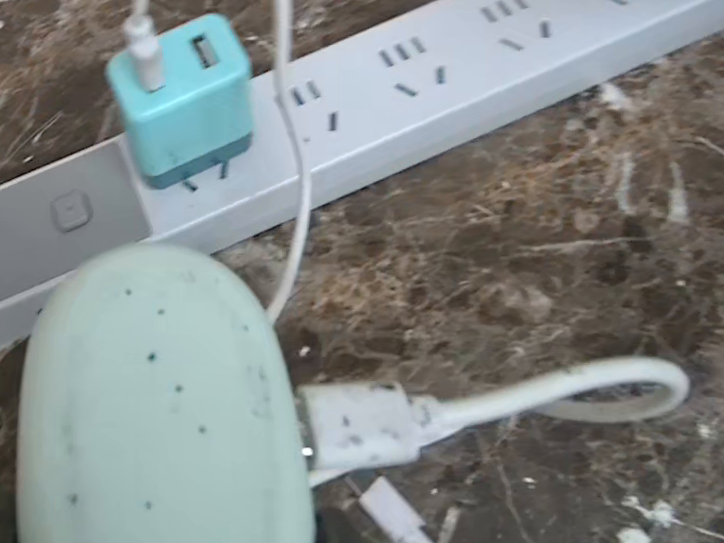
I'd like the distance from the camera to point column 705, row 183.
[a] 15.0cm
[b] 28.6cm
b

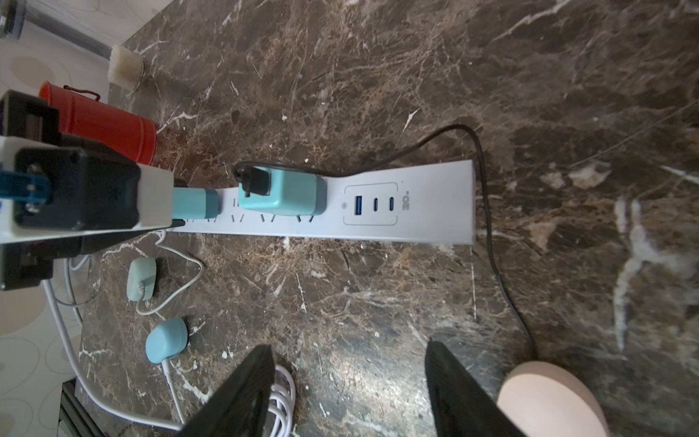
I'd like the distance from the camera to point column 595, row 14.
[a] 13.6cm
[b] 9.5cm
a

